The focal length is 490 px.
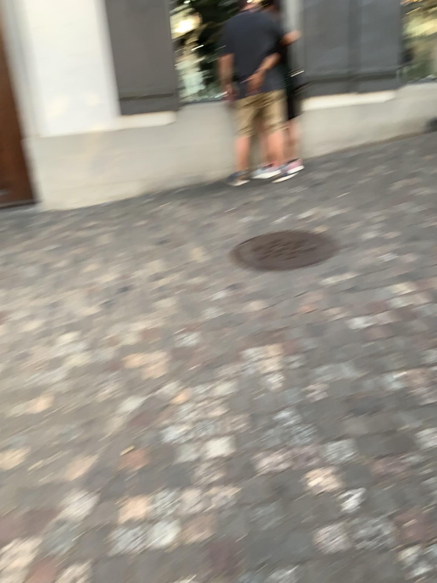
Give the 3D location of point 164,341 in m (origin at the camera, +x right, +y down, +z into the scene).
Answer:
(-0.28, 0.26, 2.47)

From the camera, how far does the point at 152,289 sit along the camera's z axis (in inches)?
118

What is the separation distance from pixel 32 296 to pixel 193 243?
1.19 meters

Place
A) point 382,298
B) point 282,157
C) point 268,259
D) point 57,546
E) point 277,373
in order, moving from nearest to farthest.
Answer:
point 57,546, point 277,373, point 382,298, point 268,259, point 282,157

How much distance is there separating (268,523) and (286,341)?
39.8 inches

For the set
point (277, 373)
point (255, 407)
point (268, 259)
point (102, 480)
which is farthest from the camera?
point (268, 259)

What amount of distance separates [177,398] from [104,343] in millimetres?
617

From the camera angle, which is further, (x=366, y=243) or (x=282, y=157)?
(x=282, y=157)

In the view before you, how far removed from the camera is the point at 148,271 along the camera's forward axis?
10.6 feet

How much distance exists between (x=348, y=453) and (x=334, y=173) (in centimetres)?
372

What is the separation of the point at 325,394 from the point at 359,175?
325 centimetres

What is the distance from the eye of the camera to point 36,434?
75.0 inches

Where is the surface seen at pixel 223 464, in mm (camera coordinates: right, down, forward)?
(13, 611, 1704)

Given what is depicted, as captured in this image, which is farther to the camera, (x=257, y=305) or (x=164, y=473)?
(x=257, y=305)

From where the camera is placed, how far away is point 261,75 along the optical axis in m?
4.56

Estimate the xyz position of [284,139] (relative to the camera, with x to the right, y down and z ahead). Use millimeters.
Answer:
(648, -1501, 4848)

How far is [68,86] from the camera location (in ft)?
14.7

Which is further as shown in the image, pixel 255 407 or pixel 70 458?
pixel 255 407

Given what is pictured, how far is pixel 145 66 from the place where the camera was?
4602 millimetres

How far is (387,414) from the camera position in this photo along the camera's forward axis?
1868 mm

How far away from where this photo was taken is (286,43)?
4672 mm

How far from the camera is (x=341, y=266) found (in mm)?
3002

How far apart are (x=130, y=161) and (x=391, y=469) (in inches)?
160
